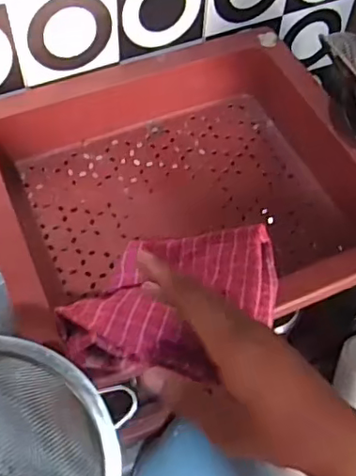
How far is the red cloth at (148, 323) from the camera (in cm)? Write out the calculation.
Endpoints: (56, 318), (278, 288)
Physical size ≈ 18.7 cm
Apparent size = √((278 - 56)² + (318 - 288)²) = 224 px
Focal length ≈ 570 px
Distance from the camera = focal length × physical size / apparent size = 570 × 18.7 / 224 = 47.6 cm
